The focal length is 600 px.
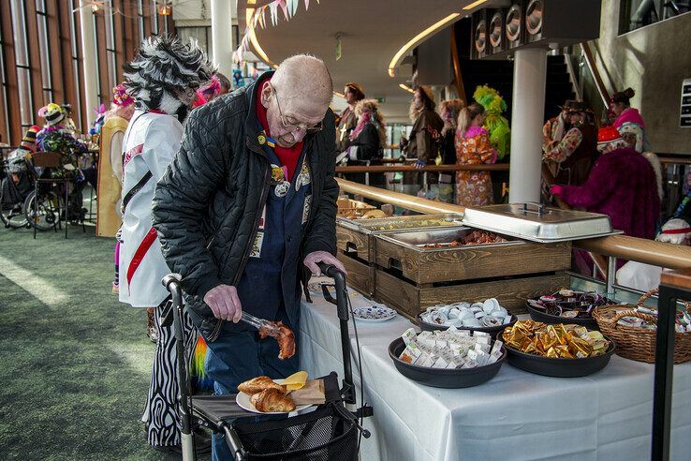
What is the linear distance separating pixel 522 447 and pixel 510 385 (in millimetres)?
135

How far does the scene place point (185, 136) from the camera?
1.73m

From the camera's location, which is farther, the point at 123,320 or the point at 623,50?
the point at 623,50

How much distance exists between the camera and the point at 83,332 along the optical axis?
413cm

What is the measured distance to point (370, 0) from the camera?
6145mm

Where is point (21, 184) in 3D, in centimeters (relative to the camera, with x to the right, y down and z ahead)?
(-476, -68, 887)

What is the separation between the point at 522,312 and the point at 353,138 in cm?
536

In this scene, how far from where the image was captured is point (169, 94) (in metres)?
2.45

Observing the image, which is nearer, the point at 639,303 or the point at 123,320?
the point at 639,303

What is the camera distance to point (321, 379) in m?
1.64

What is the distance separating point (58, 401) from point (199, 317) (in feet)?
5.43

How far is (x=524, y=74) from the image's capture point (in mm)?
6066

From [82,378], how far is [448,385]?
2622mm

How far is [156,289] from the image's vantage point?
235 cm

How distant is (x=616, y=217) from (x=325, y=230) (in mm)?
2549

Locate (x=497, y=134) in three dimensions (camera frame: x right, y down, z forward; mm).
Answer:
(1725, -1088, 6852)

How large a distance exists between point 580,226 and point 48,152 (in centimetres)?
780

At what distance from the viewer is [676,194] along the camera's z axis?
21.7 ft

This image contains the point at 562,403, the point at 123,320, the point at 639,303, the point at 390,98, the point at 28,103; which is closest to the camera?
the point at 562,403

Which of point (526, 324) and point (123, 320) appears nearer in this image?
point (526, 324)

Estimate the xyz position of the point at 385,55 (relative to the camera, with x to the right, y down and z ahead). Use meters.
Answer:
(0.67, -2.96, 10.23)

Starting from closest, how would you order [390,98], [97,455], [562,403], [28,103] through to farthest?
[562,403] < [97,455] < [28,103] < [390,98]

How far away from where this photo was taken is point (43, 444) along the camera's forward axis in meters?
2.59
